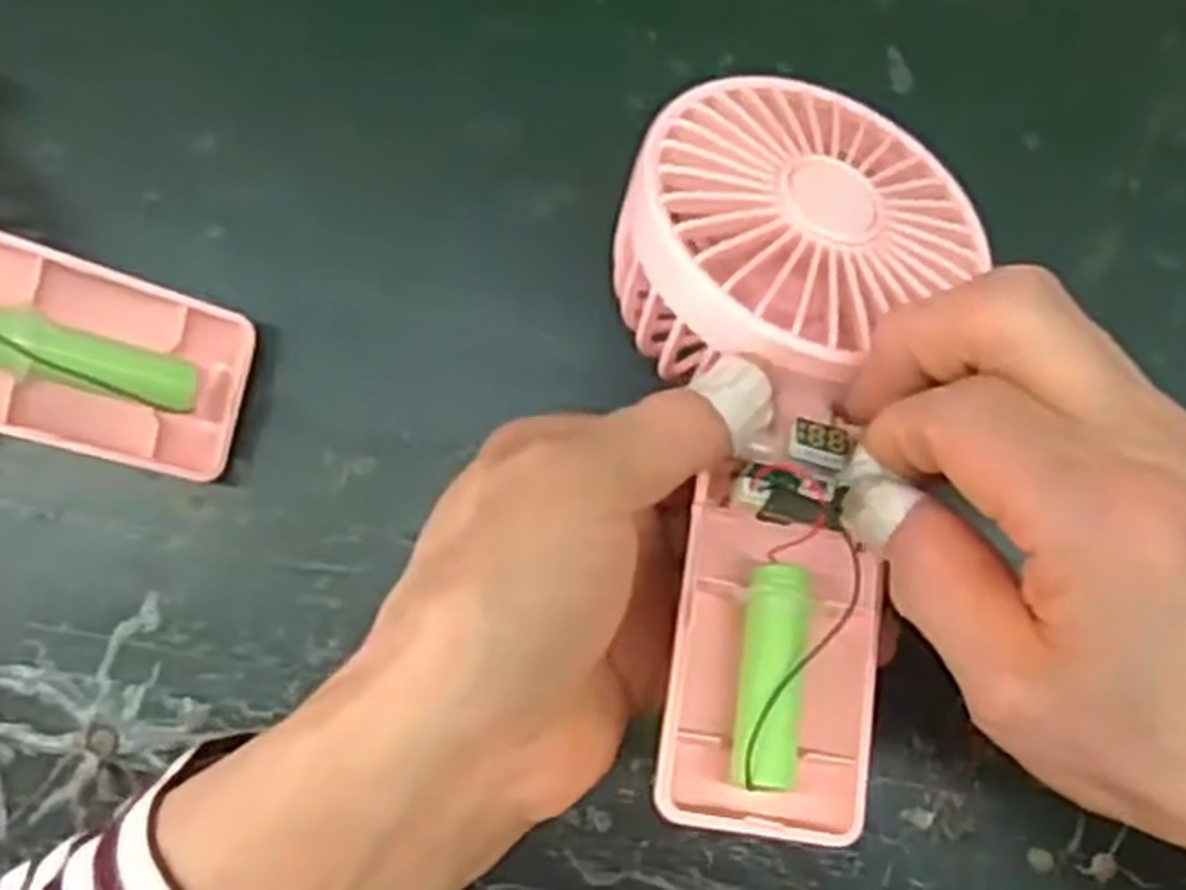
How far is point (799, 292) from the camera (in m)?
0.242
